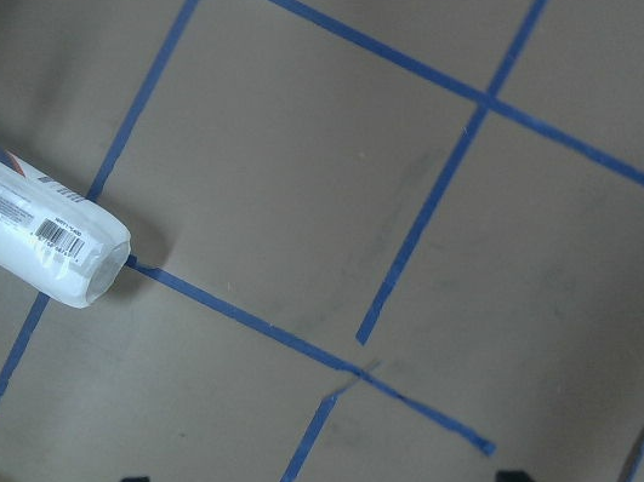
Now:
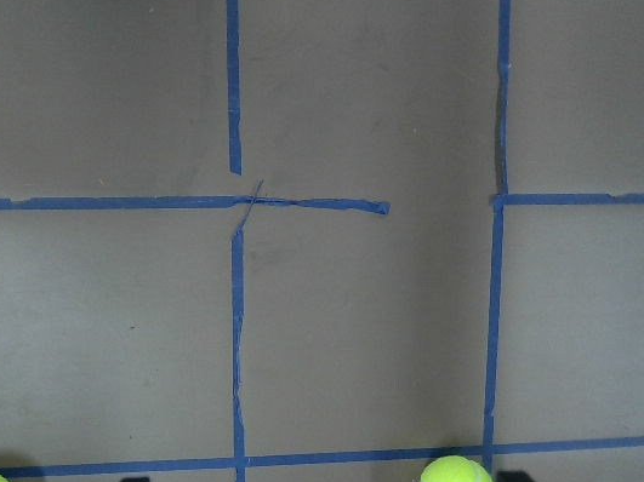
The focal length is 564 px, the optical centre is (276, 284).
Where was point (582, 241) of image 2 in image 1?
out of view
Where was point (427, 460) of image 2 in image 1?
out of view
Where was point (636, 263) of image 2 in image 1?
out of view
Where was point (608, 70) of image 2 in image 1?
out of view
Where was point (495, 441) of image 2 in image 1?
out of view
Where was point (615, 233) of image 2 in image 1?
out of view
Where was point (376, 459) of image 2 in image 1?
out of view
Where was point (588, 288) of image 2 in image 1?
out of view
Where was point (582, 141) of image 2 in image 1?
out of view
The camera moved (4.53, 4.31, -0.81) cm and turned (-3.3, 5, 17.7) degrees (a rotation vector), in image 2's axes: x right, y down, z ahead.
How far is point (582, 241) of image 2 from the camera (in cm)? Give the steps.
In image 1: out of view, so can't triangulate
Depth ≈ 52.6 cm
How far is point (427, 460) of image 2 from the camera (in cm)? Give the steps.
In image 1: out of view, so can't triangulate
Depth ≈ 54.4 cm
